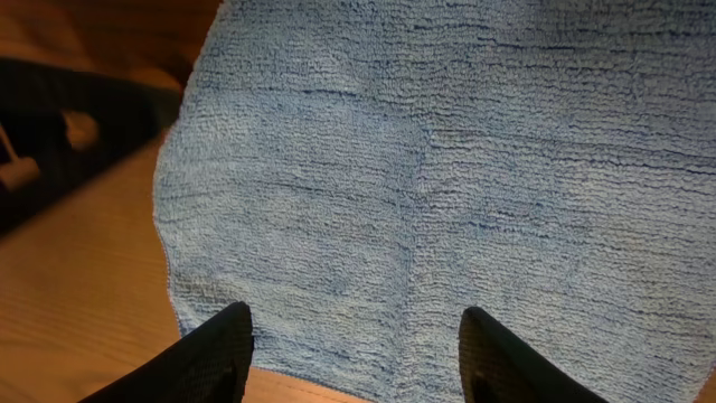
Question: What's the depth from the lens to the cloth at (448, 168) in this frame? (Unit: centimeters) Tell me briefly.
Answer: The cloth at (448, 168) sits about 17.5 cm away.

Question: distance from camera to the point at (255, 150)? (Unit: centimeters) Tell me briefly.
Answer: About 19.7 cm from the camera.

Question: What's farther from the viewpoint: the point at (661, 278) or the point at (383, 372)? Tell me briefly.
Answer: The point at (383, 372), by depth.

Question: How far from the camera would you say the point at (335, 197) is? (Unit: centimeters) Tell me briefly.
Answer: 19.4 cm, roughly.

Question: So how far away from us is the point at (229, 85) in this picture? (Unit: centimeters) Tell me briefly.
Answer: About 19.0 cm.

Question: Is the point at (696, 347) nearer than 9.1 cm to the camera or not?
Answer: No

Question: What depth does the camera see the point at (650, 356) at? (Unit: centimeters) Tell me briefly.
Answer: I'd say 17.7 cm.

